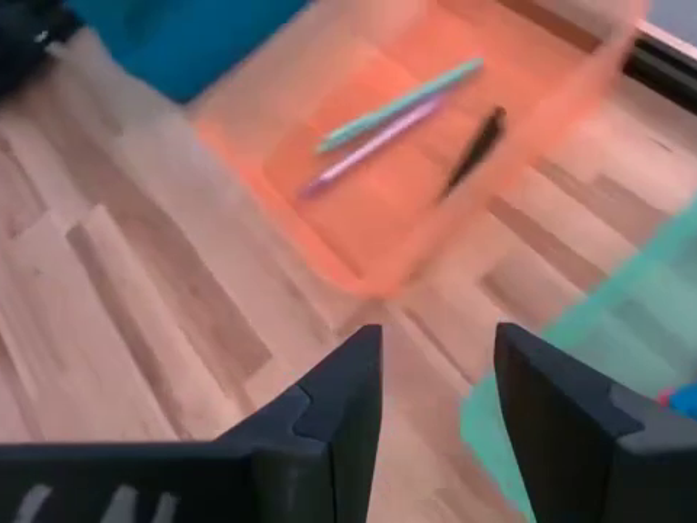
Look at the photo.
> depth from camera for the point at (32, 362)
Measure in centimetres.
~41.3 centimetres
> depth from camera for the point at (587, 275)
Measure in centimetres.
~28.2 centimetres
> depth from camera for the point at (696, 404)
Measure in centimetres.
~22.6 centimetres
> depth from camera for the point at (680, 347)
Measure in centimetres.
~25.0 centimetres
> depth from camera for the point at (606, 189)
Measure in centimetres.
~29.5 centimetres
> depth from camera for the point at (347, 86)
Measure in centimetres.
~39.8 centimetres
